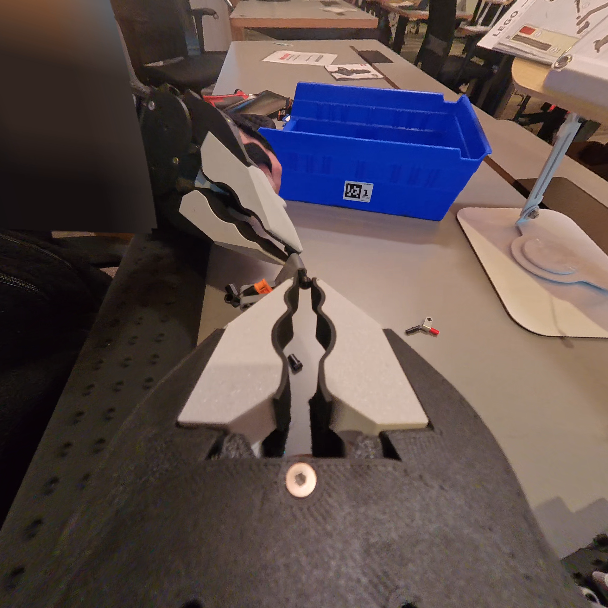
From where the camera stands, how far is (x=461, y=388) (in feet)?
0.763

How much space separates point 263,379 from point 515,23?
46.7cm

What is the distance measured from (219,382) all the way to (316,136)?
13.20 inches

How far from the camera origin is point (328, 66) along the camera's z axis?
99.3 cm

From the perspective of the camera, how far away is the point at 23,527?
158 mm

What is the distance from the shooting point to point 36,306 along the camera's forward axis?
0.214 metres

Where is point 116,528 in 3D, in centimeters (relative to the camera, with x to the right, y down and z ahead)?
(-3.2, 3.8, 4.3)

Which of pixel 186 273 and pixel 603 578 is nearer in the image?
pixel 603 578

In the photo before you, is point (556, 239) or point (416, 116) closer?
point (556, 239)

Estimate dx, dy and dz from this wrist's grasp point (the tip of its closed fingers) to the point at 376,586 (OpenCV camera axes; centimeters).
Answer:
(1.0, 5.7, -11.5)

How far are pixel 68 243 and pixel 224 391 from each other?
0.595 metres

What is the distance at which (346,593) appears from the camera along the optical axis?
0.037 m

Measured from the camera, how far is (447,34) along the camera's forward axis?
185.4 cm

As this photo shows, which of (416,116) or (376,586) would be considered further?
(416,116)

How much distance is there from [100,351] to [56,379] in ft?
0.124

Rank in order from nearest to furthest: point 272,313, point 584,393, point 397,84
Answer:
point 272,313
point 584,393
point 397,84

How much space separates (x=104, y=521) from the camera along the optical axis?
1.84 inches

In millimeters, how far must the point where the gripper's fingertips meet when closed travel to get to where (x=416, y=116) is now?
464

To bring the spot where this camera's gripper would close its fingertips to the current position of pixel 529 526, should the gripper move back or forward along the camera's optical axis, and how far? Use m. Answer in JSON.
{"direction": "back", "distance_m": 0.105}

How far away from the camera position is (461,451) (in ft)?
0.190

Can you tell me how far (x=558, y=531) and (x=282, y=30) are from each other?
2.039 meters

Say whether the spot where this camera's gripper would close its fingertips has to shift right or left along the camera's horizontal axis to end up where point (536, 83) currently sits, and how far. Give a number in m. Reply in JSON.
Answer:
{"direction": "right", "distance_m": 0.236}

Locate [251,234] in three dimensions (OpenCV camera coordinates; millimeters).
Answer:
(-39, -52, 188)

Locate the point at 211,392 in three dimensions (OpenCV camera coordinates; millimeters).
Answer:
(-26, 25, 71)

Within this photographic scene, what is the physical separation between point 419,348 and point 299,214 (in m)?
0.255

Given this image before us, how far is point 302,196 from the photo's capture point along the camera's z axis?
1.300ft

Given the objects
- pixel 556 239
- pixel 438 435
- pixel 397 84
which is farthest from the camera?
pixel 397 84
